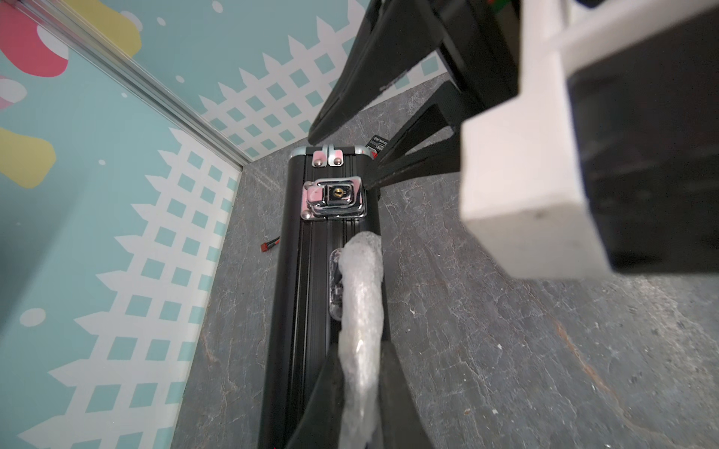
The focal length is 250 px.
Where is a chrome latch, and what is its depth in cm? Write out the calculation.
Location: (333, 197)
Edge pixels: (301, 200), (364, 196)
Span in the image = √((364 − 301)² + (200 − 196)²) = 63 px
True span ≈ 4.0 cm
Depth = focal length × true span ÷ span in the image = 250 × 4.0 ÷ 63 = 15.9 cm
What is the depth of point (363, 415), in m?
0.07
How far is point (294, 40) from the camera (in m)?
0.45
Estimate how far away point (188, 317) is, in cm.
48.2
